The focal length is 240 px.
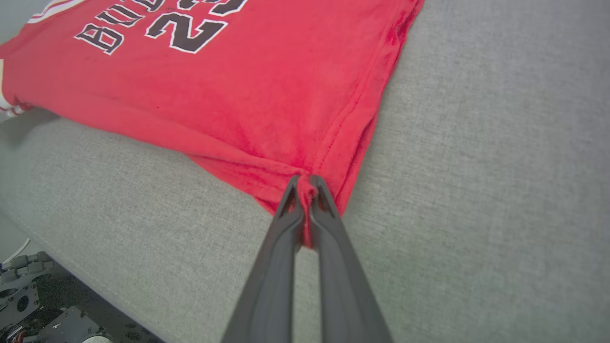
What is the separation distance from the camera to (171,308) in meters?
0.139

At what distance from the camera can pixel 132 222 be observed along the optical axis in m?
0.162

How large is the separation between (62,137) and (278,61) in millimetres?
204

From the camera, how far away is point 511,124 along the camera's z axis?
0.140 m

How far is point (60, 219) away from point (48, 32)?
0.221 metres

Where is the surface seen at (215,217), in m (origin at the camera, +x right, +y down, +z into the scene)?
(-0.057, 0.032, 0.150)

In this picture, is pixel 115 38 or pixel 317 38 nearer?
pixel 317 38

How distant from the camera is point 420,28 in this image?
17.7 centimetres

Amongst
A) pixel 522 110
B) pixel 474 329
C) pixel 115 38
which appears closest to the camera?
pixel 474 329

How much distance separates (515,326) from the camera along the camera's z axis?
0.353ft

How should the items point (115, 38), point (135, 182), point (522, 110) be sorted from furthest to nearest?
point (115, 38), point (135, 182), point (522, 110)

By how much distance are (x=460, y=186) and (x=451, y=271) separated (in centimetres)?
4.7

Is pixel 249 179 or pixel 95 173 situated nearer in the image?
pixel 249 179

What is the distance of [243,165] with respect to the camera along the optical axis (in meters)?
0.151

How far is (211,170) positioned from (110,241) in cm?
9.0

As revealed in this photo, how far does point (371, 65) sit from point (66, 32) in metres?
0.317

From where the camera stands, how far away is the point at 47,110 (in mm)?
212

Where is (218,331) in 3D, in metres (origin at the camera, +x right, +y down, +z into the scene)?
(-0.050, 0.095, 0.132)

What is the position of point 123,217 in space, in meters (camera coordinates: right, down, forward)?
(-0.130, 0.036, 0.164)

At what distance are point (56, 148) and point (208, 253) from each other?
18.1 centimetres

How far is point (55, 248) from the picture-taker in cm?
16.7

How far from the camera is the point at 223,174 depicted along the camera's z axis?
155mm

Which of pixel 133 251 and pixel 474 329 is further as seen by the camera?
pixel 133 251
